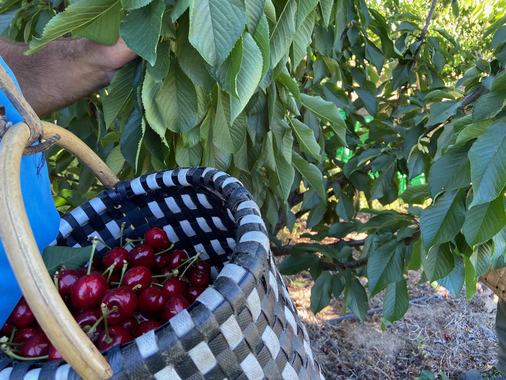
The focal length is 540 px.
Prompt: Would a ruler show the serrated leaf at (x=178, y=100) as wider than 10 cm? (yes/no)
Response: no

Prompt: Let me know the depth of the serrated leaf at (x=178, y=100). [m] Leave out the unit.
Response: 0.762

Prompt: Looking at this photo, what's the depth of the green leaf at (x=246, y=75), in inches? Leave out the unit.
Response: 26.7

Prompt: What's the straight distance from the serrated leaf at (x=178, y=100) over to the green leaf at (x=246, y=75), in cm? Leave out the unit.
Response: 12.9

